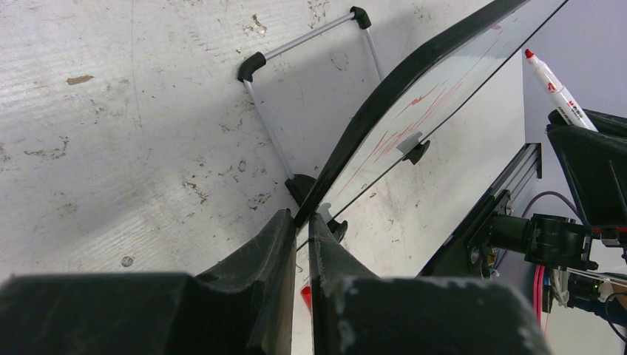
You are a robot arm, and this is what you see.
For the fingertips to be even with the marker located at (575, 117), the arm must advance 3.1 inches.
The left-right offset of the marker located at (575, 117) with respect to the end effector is 6.8 inches right.
